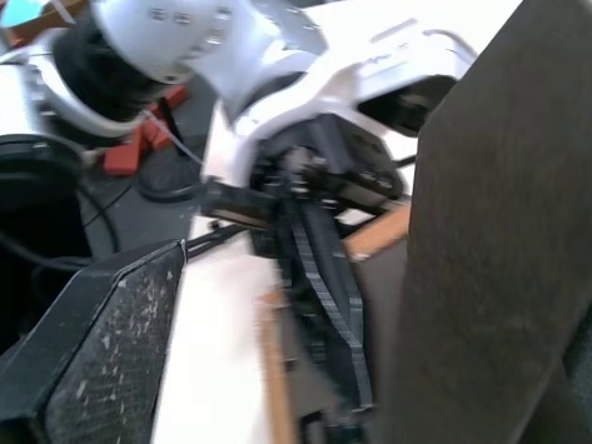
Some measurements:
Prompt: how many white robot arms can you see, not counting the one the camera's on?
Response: just one

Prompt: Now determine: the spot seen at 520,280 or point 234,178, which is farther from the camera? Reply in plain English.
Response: Of the pair the spot seen at 520,280 and point 234,178, the one farther out is point 234,178.

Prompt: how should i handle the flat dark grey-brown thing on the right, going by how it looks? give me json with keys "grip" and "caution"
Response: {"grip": "pinch it gently by an edge, across its thin side", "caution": "go slowly and keep it clear of the other arm's black gripper, which is close by"}

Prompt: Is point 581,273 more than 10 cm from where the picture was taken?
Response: no

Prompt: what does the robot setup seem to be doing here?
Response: two arms handling something over a wood-edged item on a white table

